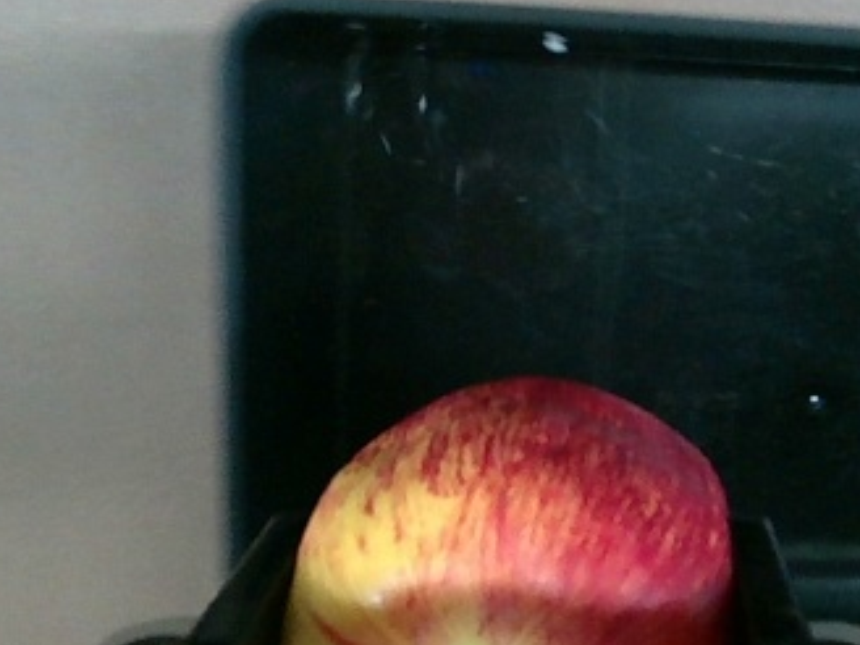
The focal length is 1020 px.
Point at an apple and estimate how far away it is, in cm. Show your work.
Pixel: (507, 641)
Edges: (289, 604), (732, 604)
Span in pixels = 732 - 289 = 443 px
Real span ~ 5.8 cm
Depth = focal length * real span / span in pixels = 1020 * 5.8 / 443 = 13.4 cm
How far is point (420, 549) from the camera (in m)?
0.126
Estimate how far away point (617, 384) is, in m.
0.319
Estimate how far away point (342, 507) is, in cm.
13.5
